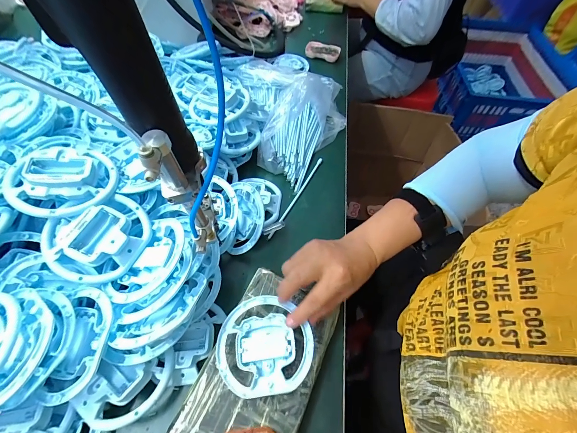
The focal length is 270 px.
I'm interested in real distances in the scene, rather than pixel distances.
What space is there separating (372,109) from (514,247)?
96.5 cm

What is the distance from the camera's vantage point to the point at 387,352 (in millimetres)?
371

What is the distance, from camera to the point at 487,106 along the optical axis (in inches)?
54.39

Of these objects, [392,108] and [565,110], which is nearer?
[565,110]

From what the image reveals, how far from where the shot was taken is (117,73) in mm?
153

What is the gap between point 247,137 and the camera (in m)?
0.48

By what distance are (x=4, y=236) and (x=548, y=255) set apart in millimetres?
512

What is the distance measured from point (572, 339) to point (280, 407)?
0.26 metres

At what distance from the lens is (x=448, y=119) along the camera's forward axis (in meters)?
1.05

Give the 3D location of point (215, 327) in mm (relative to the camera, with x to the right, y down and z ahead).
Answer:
(-94, 144, 359)

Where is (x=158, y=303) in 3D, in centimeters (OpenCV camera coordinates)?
(-13.2, 8.9, 28.4)

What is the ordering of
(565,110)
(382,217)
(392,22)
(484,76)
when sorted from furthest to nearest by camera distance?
(484,76)
(392,22)
(382,217)
(565,110)

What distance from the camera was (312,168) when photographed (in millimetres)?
518

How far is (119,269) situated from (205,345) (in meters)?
0.13

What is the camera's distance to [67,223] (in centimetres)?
30.5

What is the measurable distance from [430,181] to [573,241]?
19.8 centimetres

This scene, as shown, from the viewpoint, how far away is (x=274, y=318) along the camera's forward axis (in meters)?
0.33

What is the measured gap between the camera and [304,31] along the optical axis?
2.713ft

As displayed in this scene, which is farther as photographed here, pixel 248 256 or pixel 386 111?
pixel 386 111

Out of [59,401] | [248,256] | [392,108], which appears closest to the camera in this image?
[59,401]

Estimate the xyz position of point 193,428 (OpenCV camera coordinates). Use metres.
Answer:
(-0.098, 0.217, 0.285)

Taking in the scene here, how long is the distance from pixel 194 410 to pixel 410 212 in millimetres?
336
